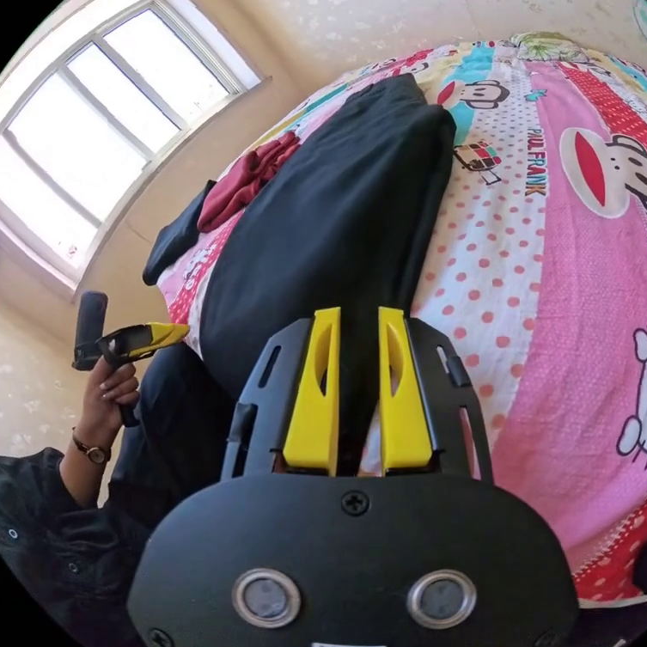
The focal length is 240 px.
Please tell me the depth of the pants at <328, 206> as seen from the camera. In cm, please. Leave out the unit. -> 26.3
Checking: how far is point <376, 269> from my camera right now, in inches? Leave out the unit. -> 7.9
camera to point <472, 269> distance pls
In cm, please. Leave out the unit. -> 16.2
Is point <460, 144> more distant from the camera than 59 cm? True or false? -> false
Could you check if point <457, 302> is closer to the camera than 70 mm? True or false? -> false
